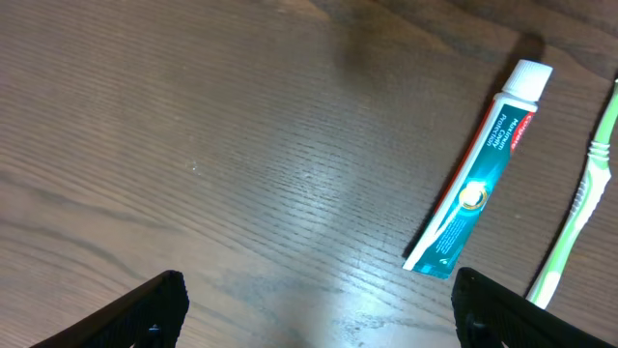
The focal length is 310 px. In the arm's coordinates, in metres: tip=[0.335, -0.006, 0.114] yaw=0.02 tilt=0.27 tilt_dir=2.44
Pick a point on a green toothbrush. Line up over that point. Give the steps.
Green toothbrush: at (597, 175)
Going straight down, the gripper lands at: (347, 174)
Offset right in the picture ≈ 0.139 m
Offset up in the picture ≈ 0.012 m
Picture right, in the arm's axes = (cos(yaw), sin(yaw)) = (cos(0.02), sin(0.02)) = (1.000, 0.020)
Picture up, in the arm's axes = (-sin(yaw), cos(yaw)) = (-0.020, 1.000)
Move = offset right × picture right + offset up × picture up = 0.139 × (1.000, 0.020) + 0.012 × (-0.020, 1.000) = (0.139, 0.015) m
Goal = tip + move = (0.335, -0.006) + (0.139, 0.015) = (0.474, 0.009) m
Length of the move = √(0.139² + 0.015²) = 0.140 m
Already lined up (within 0.02 m)? 0.140 ≥ 0.02, so no
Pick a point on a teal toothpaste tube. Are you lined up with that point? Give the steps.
Teal toothpaste tube: at (432, 259)
Going straight down, the gripper lands at: (347, 174)
Offset right in the picture ≈ 0.060 m
Offset up in the picture ≈ -0.052 m
Picture right, in the arm's axes = (cos(yaw), sin(yaw)) = (cos(0.02), sin(0.02)) = (1.000, 0.020)
Picture up, in the arm's axes = (-sin(yaw), cos(yaw)) = (-0.020, 1.000)
Move = offset right × picture right + offset up × picture up = 0.060 × (1.000, 0.020) + (-0.052) × (-0.020, 1.000) = (0.061, -0.051) m
Goal = tip + move = (0.335, -0.006) + (0.061, -0.051) = (0.396, -0.057) m
Length of the move = √(0.061² + (-0.051)²) = 0.080 m
Lined up (within 0.02 m)? 0.080 ≥ 0.02, so no
